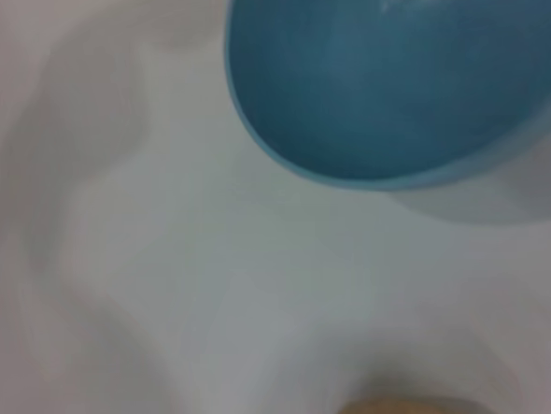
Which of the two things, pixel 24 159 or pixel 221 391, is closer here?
pixel 221 391

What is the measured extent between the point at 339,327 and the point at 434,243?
56 millimetres

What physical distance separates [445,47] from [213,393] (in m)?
0.195

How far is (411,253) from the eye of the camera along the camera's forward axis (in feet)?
0.817

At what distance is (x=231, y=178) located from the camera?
304 mm

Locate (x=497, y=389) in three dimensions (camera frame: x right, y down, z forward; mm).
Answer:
(86, 70, 219)

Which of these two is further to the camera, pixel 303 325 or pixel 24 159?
pixel 24 159

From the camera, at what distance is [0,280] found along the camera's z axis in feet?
1.169

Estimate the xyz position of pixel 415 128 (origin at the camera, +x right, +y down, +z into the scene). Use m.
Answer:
(0.062, -0.035, 0.251)

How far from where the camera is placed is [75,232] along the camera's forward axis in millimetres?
343

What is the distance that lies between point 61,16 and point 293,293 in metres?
0.282

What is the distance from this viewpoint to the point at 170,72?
34.8cm

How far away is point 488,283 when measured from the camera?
0.760 ft

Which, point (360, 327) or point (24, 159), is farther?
point (24, 159)

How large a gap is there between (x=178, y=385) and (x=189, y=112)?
15.2 cm

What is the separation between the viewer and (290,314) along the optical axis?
26.5 centimetres

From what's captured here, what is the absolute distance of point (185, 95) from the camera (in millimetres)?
337

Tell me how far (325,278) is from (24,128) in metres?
0.249

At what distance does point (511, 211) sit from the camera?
0.236 m

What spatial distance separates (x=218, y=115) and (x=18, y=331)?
0.173m

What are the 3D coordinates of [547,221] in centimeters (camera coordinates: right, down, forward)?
(11.0, 0.6, 22.9)
